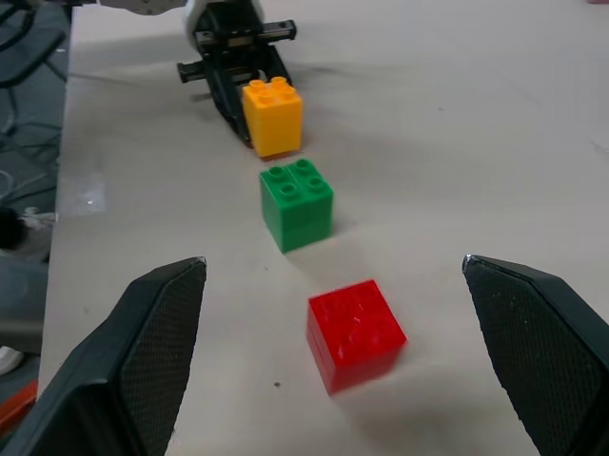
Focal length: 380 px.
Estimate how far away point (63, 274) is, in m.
0.20
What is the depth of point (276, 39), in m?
0.29
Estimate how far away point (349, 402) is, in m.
0.16
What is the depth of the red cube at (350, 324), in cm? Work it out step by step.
True size ≈ 3.9 cm
Edges: (336, 289), (372, 378)
Apparent size = sqrt((372 - 336)^2 + (378 - 289)^2) = 96 px
Depth = focal length * true size / apparent size = 380 * 3.9 / 96 = 15.4 cm
